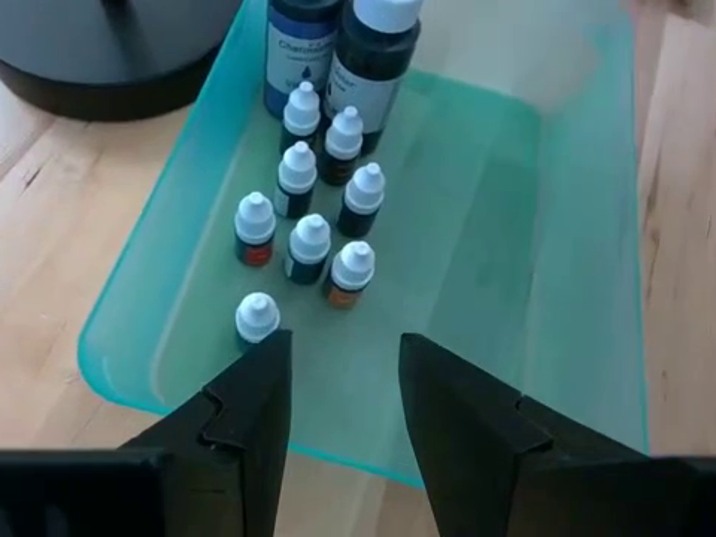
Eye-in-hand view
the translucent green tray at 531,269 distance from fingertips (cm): 18.2
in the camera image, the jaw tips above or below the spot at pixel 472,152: below
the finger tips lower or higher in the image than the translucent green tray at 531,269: lower
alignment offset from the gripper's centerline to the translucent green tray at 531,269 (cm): 10.7 right and 3.0 down
